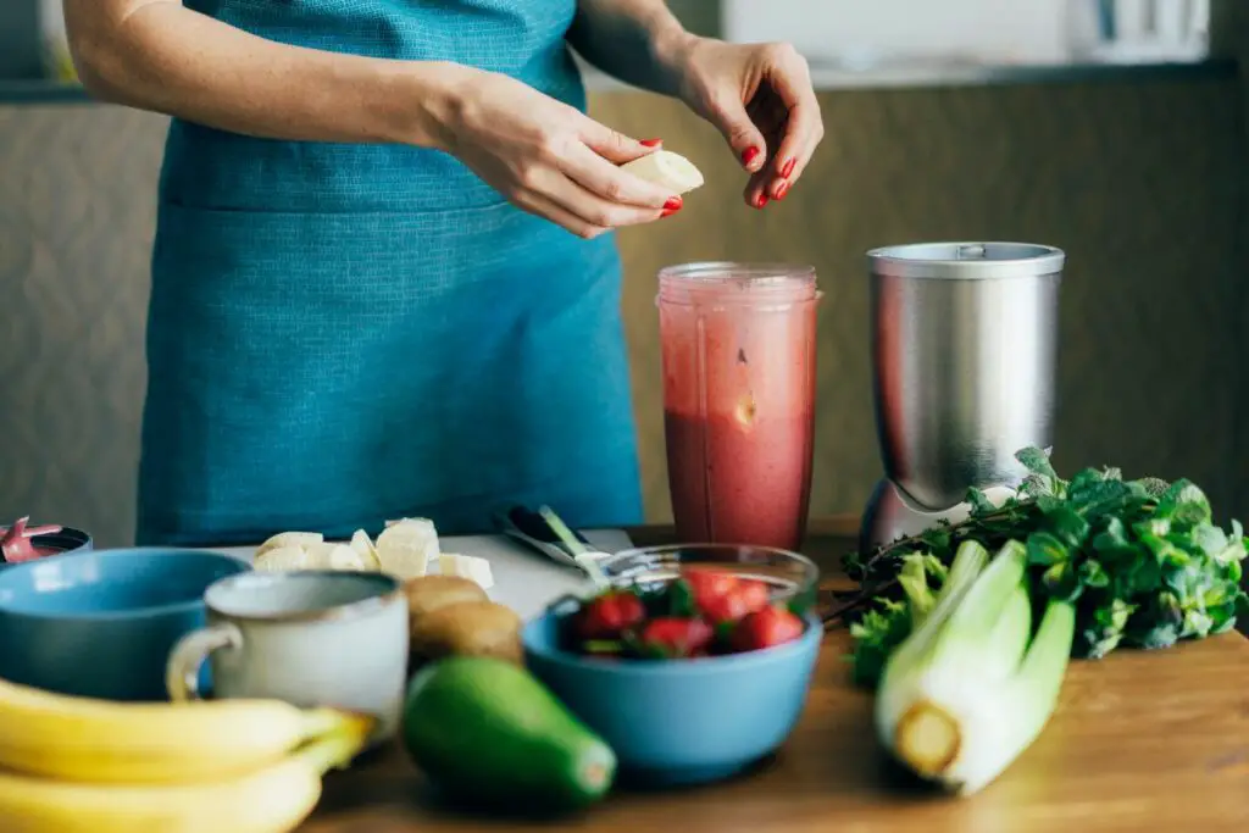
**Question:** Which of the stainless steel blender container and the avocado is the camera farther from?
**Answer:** The stainless steel blender container.

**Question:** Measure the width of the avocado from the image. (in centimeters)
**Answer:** 7 cm.

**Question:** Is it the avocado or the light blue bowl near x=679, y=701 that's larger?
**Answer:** The light blue bowl.

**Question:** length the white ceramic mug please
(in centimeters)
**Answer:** 11 cm.

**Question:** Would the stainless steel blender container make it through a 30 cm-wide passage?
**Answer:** Yes.

